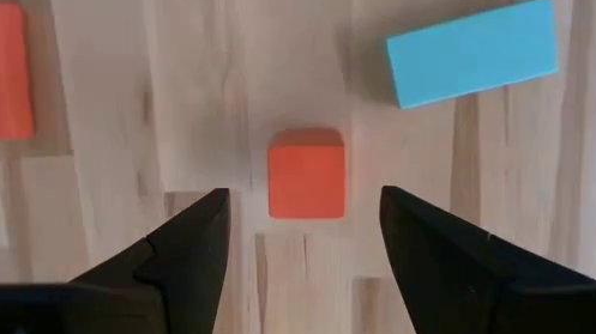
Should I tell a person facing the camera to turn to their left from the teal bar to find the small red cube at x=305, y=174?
no

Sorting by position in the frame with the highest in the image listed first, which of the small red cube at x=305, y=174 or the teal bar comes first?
the teal bar

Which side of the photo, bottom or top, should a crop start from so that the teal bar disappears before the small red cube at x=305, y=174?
top

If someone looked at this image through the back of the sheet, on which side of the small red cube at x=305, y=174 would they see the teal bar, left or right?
left

